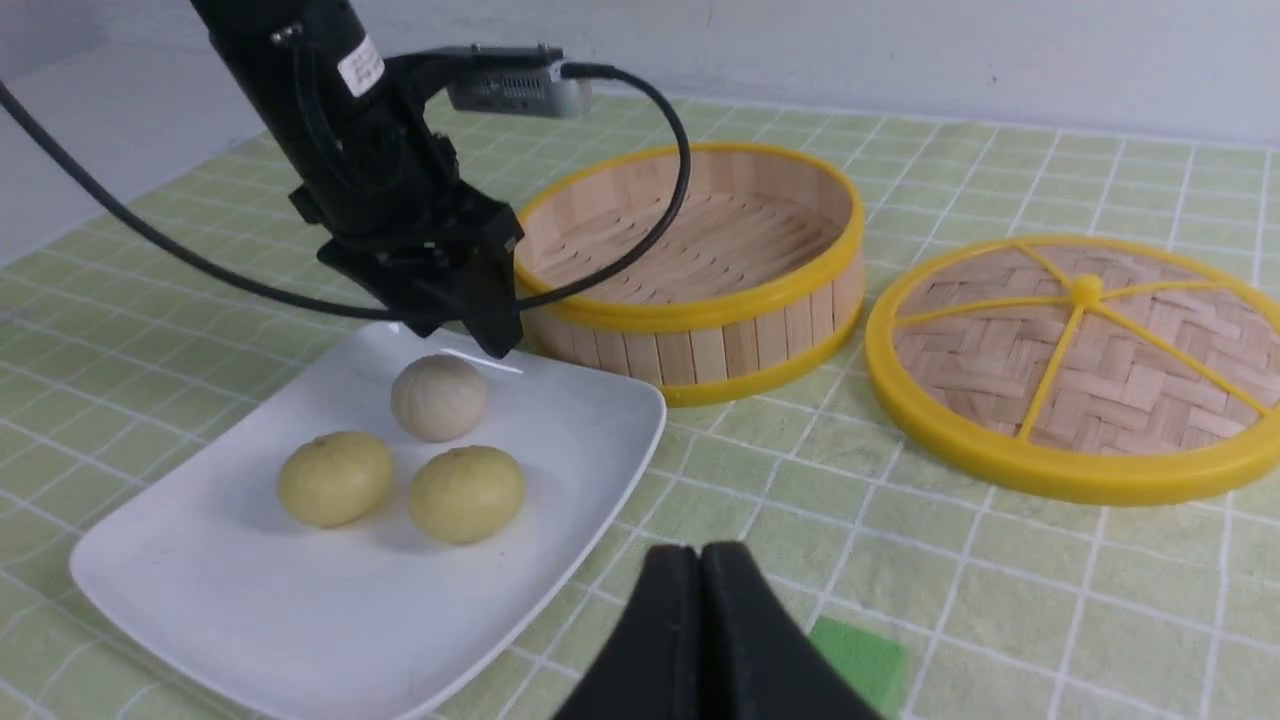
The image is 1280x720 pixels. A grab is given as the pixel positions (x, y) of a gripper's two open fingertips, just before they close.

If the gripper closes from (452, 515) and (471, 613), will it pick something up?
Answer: No

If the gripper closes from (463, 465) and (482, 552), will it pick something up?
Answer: Yes

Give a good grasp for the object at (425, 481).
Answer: [[414, 566], [520, 447]]

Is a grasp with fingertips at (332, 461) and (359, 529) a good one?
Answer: Yes

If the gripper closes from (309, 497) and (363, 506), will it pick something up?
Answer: No

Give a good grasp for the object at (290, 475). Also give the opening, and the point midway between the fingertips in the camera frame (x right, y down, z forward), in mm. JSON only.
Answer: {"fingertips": [[268, 510], [417, 478]], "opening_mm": 77, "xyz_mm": [-162, 60, 465]}

